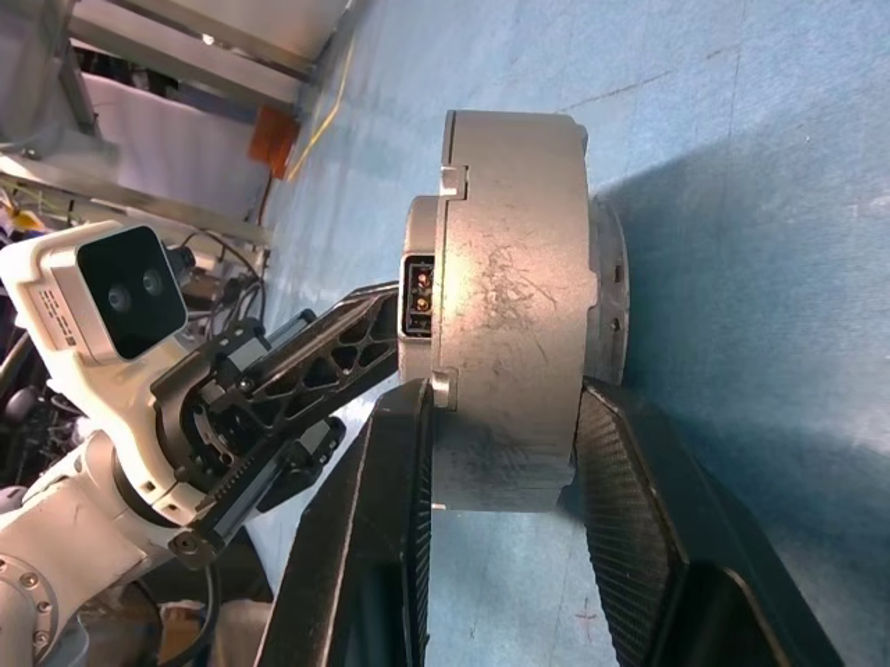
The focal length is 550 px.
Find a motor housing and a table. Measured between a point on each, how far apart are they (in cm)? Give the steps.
Motor housing: at (509, 360), depth ~ 9.1 cm
Table: at (167, 42), depth ~ 88.9 cm
Offset in the image plane ~ 67.0 cm
Depth offset = 88.9 - 9.1 = 79.8 cm
Distance = sqrt(offset in the image plane**2 + depth offset**2) = sqrt(67.0**2 + 79.8**2) = 104.2 cm
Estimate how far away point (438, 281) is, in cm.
9.2
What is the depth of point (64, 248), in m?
0.159
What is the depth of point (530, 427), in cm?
9.3
